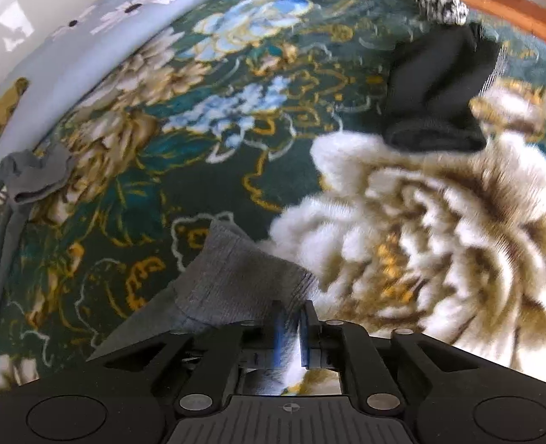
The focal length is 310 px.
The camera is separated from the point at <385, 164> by 21.5 cm.
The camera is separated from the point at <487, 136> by 20.5 cm.
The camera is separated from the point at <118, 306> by 21.9 cm.
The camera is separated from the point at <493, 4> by 29.7 cm.
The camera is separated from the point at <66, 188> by 32.5 cm.
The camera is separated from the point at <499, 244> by 16.7 cm.
